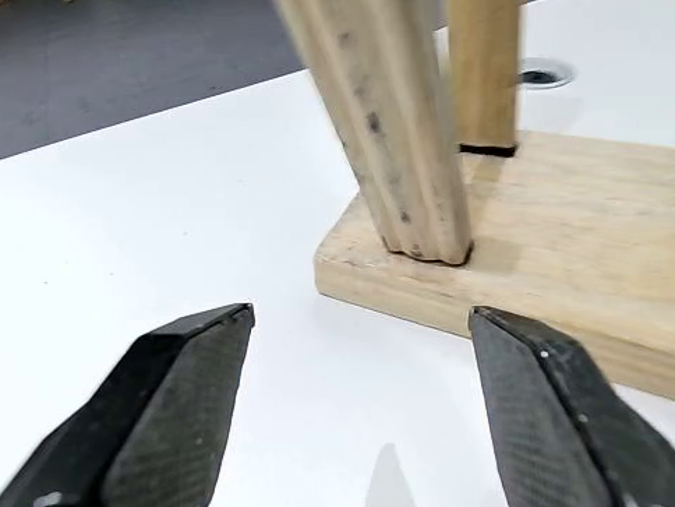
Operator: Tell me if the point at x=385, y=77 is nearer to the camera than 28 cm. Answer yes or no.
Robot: Yes.
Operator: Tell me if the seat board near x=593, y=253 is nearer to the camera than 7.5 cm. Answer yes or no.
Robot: No.
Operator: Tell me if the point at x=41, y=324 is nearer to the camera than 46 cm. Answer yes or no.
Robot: Yes.
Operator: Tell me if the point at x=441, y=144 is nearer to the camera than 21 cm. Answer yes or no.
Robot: Yes.
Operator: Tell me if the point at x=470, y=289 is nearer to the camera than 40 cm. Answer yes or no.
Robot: Yes.
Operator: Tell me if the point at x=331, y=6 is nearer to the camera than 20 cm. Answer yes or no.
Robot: Yes.
